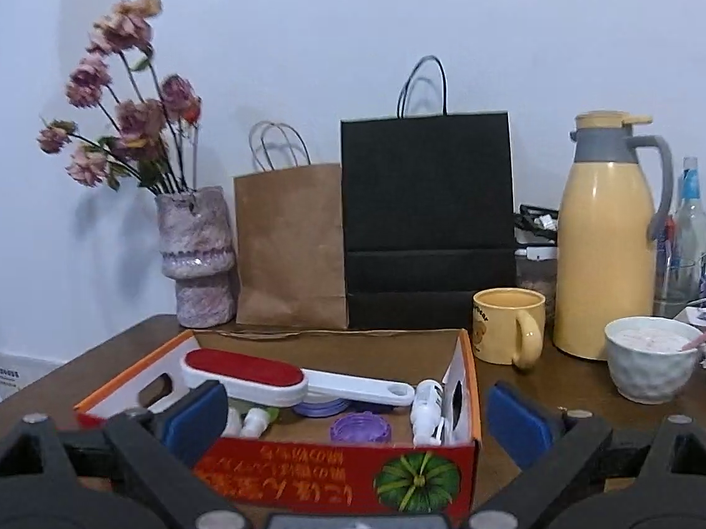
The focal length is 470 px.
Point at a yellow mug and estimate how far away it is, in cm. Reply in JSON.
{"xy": [507, 327], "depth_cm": 54.4}
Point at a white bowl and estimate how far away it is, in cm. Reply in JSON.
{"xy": [651, 364], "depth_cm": 38.5}
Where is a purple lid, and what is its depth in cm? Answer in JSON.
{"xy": [361, 428], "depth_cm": 39.9}
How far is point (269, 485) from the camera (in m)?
0.31
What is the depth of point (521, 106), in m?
0.70
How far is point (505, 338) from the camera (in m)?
0.55
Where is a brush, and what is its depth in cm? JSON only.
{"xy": [245, 373], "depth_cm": 43.1}
